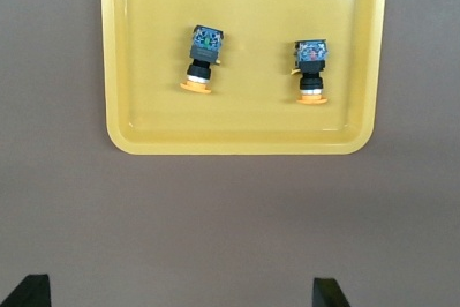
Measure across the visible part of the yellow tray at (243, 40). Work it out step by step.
Physical size ≈ 33.3 cm
Endpoints: (104, 40), (379, 40)
Size in the image = 379 - 104 = 275 px
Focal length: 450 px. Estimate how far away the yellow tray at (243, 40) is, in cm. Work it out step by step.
Distance from the camera = focal length * physical size / size in the image = 450 * 33.3 / 275 = 54.5 cm
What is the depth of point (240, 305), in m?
0.639
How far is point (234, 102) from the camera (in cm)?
57.5
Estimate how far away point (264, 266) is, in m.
0.626
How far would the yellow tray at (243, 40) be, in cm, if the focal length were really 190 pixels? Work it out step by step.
Distance from the camera = focal length * physical size / size in the image = 190 * 33.3 / 275 = 23.0 cm
